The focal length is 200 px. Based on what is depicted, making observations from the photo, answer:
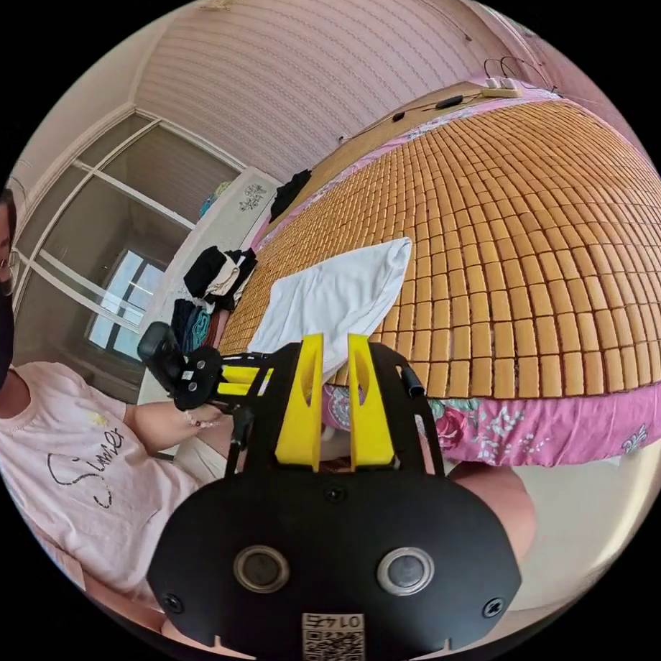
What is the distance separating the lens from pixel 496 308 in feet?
0.57

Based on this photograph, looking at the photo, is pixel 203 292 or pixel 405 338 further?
pixel 203 292

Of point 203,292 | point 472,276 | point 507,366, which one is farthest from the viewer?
point 203,292

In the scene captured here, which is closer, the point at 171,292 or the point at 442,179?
the point at 442,179

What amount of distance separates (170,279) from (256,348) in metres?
1.21

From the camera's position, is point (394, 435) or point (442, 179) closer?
point (394, 435)

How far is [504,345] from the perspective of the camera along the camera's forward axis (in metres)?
0.16

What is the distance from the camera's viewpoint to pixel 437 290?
0.24 metres

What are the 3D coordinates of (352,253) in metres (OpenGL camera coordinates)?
(0.045, 0.163, -0.409)

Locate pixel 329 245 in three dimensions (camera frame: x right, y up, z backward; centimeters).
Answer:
(-0.4, 23.4, -53.0)

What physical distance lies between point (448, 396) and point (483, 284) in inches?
5.39

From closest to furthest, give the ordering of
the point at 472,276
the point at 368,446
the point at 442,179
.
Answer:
the point at 368,446 → the point at 472,276 → the point at 442,179

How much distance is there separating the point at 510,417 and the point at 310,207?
103.3 centimetres

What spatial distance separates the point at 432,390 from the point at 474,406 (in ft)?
0.16

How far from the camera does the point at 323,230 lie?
612mm

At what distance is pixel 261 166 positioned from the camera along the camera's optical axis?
5.189ft

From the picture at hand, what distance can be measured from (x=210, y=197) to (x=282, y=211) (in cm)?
91.7

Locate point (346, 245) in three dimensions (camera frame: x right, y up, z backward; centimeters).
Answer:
(3.7, 20.1, -45.5)

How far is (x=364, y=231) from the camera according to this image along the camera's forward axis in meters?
0.42

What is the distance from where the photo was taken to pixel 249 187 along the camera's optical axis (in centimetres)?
155.0

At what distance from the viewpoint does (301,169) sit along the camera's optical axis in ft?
5.19

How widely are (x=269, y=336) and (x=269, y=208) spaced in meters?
1.65

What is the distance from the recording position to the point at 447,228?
0.26 m
